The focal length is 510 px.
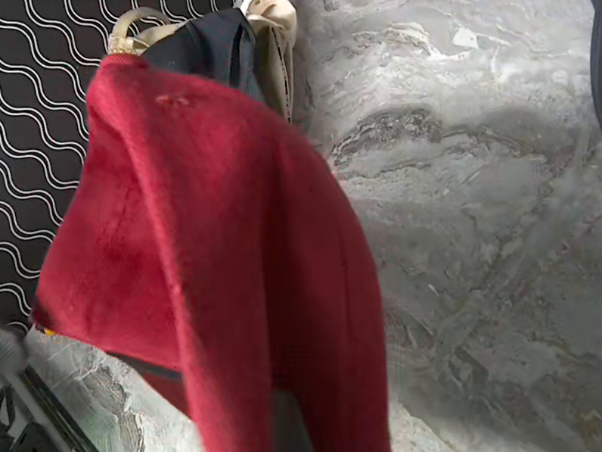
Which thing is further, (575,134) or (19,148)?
(19,148)

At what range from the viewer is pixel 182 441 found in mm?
466

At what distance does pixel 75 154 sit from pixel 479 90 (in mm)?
598

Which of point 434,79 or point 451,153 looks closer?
point 451,153

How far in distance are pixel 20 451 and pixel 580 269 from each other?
56.8cm

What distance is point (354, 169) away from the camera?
0.505 meters

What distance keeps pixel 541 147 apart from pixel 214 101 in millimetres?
369

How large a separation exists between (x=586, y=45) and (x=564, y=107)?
0.206ft

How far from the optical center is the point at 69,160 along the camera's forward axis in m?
0.762

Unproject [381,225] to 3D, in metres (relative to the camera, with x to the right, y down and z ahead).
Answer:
(0.068, -0.004, 0.455)

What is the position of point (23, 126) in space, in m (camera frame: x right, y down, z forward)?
(-0.407, -0.136, 0.701)

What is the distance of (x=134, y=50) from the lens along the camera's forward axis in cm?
58.3

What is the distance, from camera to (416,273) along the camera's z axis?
0.417 metres

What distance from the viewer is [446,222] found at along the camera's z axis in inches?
16.63

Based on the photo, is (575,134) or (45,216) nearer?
(575,134)

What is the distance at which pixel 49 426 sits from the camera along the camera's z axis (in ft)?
1.867

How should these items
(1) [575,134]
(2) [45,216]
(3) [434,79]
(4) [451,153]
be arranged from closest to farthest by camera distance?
(1) [575,134] < (4) [451,153] < (3) [434,79] < (2) [45,216]

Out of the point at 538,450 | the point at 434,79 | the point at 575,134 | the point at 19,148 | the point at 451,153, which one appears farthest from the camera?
the point at 19,148

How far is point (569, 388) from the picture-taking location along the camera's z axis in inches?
13.02

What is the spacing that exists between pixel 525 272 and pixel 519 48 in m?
0.205

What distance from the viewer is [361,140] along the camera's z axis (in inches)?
20.34

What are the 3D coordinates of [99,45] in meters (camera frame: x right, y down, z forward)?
(-0.324, -0.270, 0.758)
